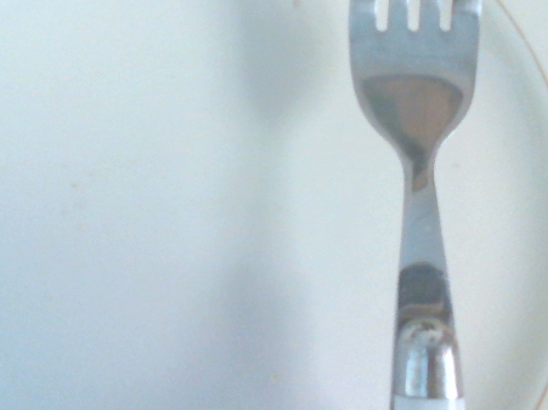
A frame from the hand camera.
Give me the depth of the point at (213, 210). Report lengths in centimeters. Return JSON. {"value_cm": 17.7}
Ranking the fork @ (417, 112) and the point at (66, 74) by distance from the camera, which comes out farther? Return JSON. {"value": "point at (66, 74)"}
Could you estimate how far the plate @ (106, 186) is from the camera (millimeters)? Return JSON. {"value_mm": 173}
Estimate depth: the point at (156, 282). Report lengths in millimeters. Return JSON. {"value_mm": 173}
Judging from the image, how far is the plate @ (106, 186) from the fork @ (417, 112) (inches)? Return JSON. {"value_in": 2.9}
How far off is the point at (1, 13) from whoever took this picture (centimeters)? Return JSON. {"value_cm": 17.3}
